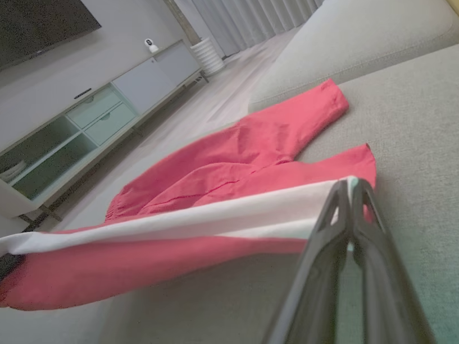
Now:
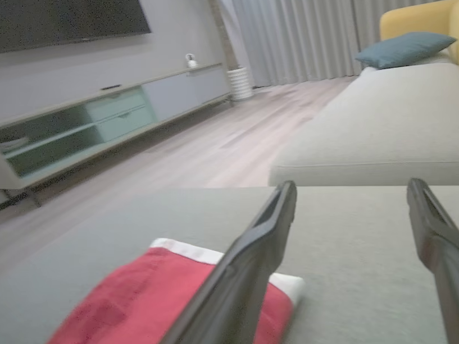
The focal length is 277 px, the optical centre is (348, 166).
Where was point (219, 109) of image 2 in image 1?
[195, 89]
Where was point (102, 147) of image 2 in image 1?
[97, 152]
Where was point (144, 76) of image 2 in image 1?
[110, 73]
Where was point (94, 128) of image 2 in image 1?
[82, 136]
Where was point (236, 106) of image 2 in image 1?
[211, 81]
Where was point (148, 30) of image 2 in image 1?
[97, 25]
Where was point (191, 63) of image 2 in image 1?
[152, 48]
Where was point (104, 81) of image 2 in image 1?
[74, 90]
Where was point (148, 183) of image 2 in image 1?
hidden
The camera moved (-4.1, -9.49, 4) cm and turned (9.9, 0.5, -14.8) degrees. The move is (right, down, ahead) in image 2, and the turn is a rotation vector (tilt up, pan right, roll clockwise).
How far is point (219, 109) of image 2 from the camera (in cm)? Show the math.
Same point in image 1: (195, 89)
Lens distortion: small
Without the rotation = (195, 89) rotated by (-9.9, -0.5, 14.8) degrees = (216, 103)
Disparity in y = 103 - 109 = -6 px, too small to triangulate
Estimated depth ≈ 309.2 cm
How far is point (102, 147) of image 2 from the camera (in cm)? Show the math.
Same point in image 1: (97, 152)
Lens distortion: too large to triangulate
Estimated depth ≈ 187.7 cm
